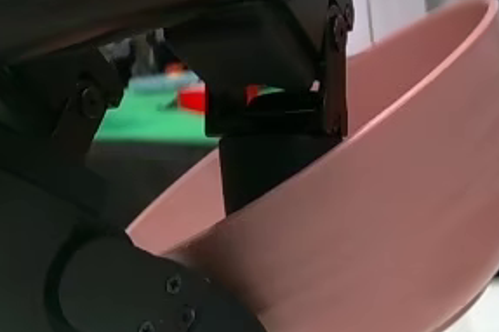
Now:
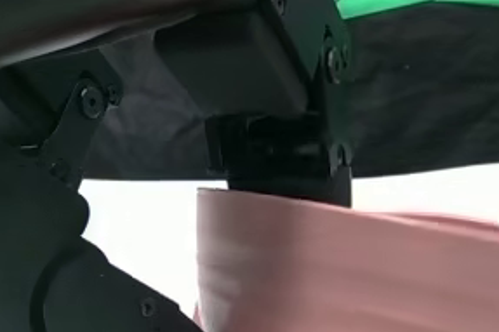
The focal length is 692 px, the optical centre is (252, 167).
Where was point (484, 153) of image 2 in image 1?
out of view
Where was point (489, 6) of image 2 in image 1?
out of view
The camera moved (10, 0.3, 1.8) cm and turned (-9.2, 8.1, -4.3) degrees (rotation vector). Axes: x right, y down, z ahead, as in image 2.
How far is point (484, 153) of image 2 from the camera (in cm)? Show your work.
Same point in image 1: out of view, so can't triangulate
Depth ≈ 71.6 cm
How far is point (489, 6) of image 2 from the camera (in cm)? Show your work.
Same point in image 1: out of view, so can't triangulate
Depth ≈ 66.3 cm
